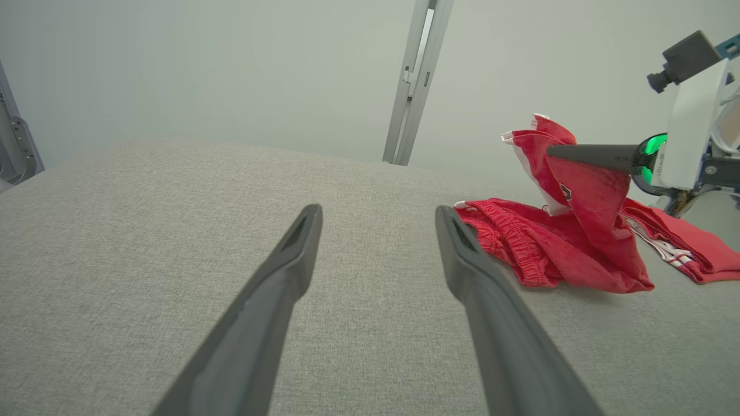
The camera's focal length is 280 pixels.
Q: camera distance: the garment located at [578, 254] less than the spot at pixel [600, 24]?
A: Yes
